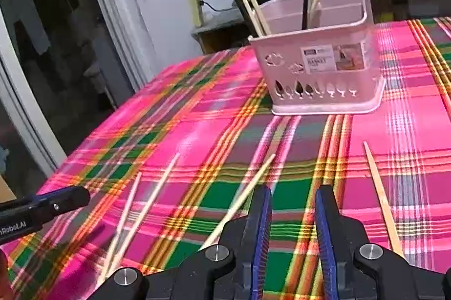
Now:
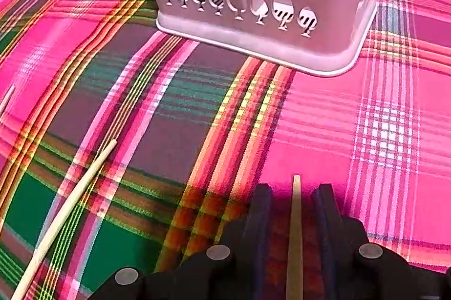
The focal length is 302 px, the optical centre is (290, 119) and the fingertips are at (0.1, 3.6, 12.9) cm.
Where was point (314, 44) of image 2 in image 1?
[358, 99]
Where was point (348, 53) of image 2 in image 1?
[375, 99]
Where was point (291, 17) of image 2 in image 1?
[345, 89]
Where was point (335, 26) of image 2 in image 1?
[365, 87]
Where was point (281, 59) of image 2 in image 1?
[345, 111]
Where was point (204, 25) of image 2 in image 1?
[303, 106]
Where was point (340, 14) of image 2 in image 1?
[365, 81]
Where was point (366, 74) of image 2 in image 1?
[386, 108]
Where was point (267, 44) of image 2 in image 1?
[337, 106]
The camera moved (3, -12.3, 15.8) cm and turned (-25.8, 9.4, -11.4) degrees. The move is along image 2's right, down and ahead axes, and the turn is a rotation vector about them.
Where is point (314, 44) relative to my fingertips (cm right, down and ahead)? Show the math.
Same point in image 1: (358, 99)
Lens distortion: small
Corrected for the turn = (358, 99) rotated by (25.8, -9.4, 11.4) degrees = (330, -38)
Parallax in y = -38 - 44 = -82 px
Pixels from centre = -38 - 119 = -157 px
Depth = (focal length · move down - pixels from centre · move ahead) / parallax = (302 · (-12.3) - (-157) · 15.8) / (-82) = (-3714.6 - (-2480.6)) / (-82) = -1234 / (-82) = 15.0 cm
Right of the camera = (x - centre x) · depth / focal length = (314 - 290) · 15.0 / 302 = 1.2 cm
Down from the camera = (y - centre y) · depth / focal length = (44 - 119) · 15.0 / 302 = -3.7 cm
Offset = (right, down, depth) - fingertips = (1.2, -3.7, 15.0) - (0.1, 3.6, 12.9) = (1.1, -7.3, 2.1) cm
Would the fingertips close on that exact spot? no
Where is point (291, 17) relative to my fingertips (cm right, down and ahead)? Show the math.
Same point in image 1: (345, 89)
Lens distortion: small
Corrected for the turn = (345, 89) rotated by (25.8, -9.4, 11.4) degrees = (319, -54)
Parallax in y = -54 - 17 = -71 px
Pixels from centre = -54 - 119 = -173 px
Depth = (focal length · move down - pixels from centre · move ahead) / parallax = (302 · (-12.3) - (-173) · 15.8) / (-71) = (-3714.6 - (-2733.4)) / (-71) = -981.2 / (-71) = 13.8 cm
Right of the camera ≈ 0.0 cm
Down from the camera ≈ -4.9 cm
Offset = (right, down, depth) - fingertips = (0.0, -4.9, 13.8) - (0.1, 3.6, 12.9) = (-0.1, -8.5, 0.9) cm
Would the fingertips close on that exact spot? no
